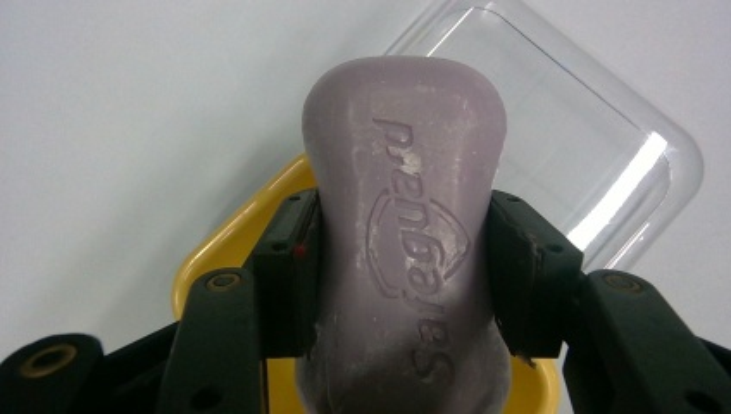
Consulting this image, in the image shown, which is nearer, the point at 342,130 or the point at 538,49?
the point at 342,130

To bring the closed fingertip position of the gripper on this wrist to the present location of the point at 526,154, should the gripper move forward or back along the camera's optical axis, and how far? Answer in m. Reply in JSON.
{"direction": "forward", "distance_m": 0.057}

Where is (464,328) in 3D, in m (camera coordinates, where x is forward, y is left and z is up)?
(0.080, -0.022, -0.026)

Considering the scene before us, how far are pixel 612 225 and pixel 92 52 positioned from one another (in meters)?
0.26

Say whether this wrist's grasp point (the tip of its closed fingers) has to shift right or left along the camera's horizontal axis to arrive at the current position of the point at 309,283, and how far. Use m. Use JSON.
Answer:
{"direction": "left", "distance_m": 0.022}

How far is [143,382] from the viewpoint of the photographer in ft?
0.20

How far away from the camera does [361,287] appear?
8.1 centimetres

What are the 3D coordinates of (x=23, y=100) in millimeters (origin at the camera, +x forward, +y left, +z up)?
(186, 170, 53)

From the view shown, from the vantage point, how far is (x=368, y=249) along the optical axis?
0.08 m

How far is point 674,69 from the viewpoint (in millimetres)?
170

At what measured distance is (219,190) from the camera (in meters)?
0.18

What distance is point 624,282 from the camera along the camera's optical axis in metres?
0.07

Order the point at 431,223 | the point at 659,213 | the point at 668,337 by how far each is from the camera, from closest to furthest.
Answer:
the point at 668,337 → the point at 431,223 → the point at 659,213

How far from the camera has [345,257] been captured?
8.3 cm

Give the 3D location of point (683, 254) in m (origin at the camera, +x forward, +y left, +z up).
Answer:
(0.163, -0.141, -0.021)

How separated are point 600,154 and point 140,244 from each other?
8.58 inches

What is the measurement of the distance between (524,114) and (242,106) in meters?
0.13

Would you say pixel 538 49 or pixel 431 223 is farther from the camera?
pixel 538 49

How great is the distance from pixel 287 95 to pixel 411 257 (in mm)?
126

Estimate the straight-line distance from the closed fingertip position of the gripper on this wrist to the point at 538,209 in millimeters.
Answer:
87

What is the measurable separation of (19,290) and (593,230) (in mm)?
269

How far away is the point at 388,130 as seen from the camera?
0.08 meters

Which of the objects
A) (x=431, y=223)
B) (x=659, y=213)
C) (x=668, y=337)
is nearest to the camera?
(x=668, y=337)

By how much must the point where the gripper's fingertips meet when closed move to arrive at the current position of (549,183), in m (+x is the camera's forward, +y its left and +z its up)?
(0.056, -0.073, 0.017)

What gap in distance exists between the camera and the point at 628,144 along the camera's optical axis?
0.550 feet

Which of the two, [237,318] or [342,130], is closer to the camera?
[237,318]
